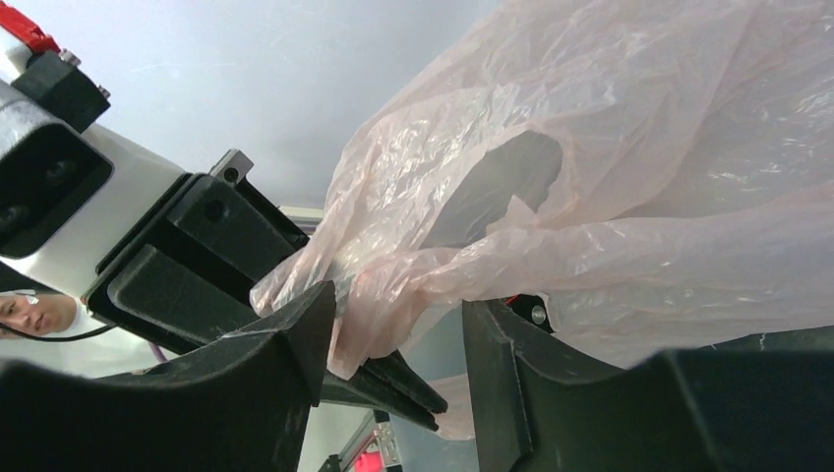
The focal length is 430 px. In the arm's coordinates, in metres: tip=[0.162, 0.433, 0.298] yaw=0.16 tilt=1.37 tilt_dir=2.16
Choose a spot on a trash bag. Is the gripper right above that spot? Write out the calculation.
Trash bag: at (589, 169)
Where the gripper would land: (395, 290)
Error right in the image: about 0.037 m
Error up in the image: about 0.043 m
Image right, in the arm's axes = (cos(yaw), sin(yaw)) = (cos(0.16), sin(0.16)) = (0.987, 0.159)
Image up, in the arm's axes = (-sin(yaw), cos(yaw)) = (-0.159, 0.987)
Move = error right * image right + error up * image up = 0.037 * (0.987, 0.159) + 0.043 * (-0.159, 0.987) = (0.030, 0.048) m
Goal = tip + move = (0.162, 0.433) + (0.030, 0.048) = (0.192, 0.481) m
Length of the move = sqrt(0.030^2 + 0.048^2) = 0.057 m
Lined up (within 0.02 m)? 0.057 >= 0.02, so no
